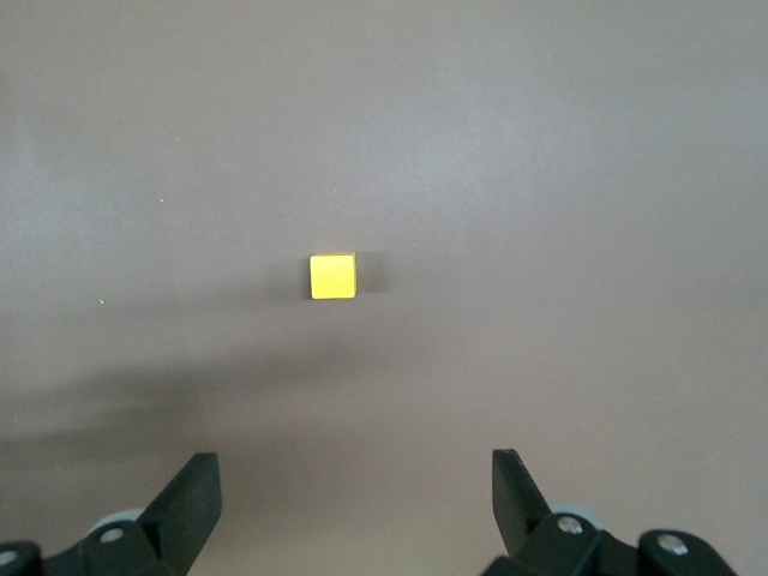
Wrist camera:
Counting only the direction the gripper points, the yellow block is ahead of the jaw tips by 0.381 m.
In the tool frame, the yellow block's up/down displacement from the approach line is 0.038 m up.
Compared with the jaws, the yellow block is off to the left.
